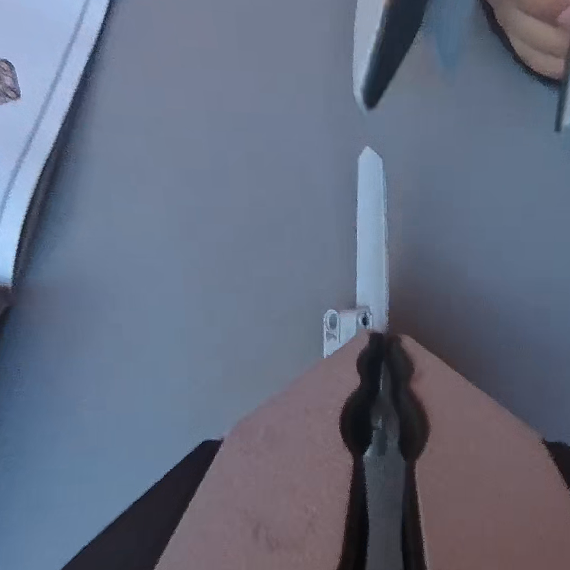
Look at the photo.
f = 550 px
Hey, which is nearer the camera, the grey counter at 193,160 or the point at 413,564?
The point at 413,564.

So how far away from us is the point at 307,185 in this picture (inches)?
7.9 in.

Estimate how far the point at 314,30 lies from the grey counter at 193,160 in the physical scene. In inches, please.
3.0 in.

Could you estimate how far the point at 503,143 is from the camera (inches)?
8.8 in.

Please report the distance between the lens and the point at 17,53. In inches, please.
7.9 in.

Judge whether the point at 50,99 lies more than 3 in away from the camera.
Yep.

